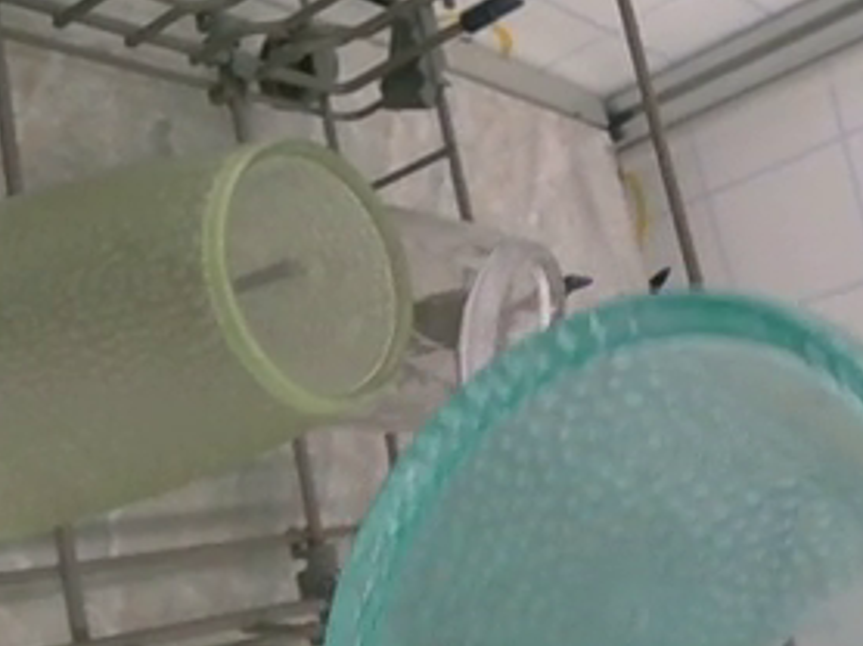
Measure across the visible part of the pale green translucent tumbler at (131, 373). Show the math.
Actual span ~ 6.7 cm
Edge pixels: (68, 184), (169, 487)
Apparent span = sqrt((169 - 68)**2 + (487 - 184)**2) = 319 px
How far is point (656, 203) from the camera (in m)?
0.809
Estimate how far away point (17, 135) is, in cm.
38.4
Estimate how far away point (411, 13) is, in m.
0.446
